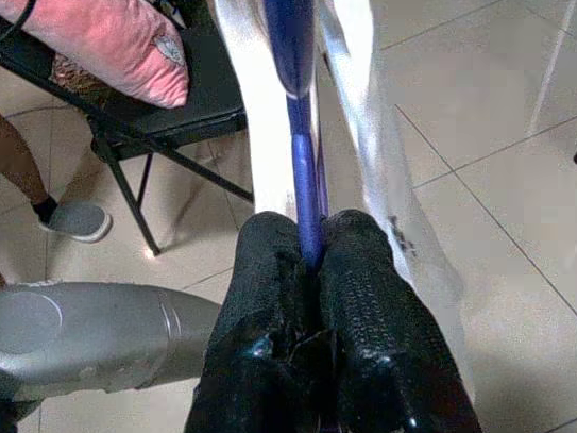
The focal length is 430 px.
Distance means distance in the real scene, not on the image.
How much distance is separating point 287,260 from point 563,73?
1.36 meters

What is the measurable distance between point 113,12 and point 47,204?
0.84 metres

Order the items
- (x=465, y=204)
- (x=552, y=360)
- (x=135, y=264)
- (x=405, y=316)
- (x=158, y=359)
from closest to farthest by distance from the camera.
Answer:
(x=405, y=316) → (x=158, y=359) → (x=552, y=360) → (x=465, y=204) → (x=135, y=264)

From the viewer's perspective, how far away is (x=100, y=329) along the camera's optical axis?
13.02 inches

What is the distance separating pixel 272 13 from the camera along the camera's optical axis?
64mm

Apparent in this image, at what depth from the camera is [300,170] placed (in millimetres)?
78

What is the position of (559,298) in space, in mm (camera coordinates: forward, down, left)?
(819, 157, -522)

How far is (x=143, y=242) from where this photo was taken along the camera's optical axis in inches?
49.23

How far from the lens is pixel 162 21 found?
2.814ft

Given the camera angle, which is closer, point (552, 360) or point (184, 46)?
point (552, 360)

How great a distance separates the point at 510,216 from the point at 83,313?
0.90m

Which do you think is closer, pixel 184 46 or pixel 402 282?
pixel 402 282

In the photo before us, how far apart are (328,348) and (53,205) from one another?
4.997 ft

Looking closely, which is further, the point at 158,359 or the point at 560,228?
the point at 560,228

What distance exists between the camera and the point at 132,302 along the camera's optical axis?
366 millimetres

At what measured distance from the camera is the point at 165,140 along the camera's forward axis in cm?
84.6

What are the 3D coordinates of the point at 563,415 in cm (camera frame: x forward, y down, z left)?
(72.1, 33.2, -46.1)

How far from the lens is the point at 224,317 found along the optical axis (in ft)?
0.23

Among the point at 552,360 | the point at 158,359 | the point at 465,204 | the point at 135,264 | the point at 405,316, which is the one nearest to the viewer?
the point at 405,316

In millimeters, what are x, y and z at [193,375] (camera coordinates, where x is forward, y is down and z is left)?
(422, 155, 93)

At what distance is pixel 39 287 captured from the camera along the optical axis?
32.6 cm

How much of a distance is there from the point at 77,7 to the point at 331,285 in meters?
0.81

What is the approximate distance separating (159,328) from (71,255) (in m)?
1.08
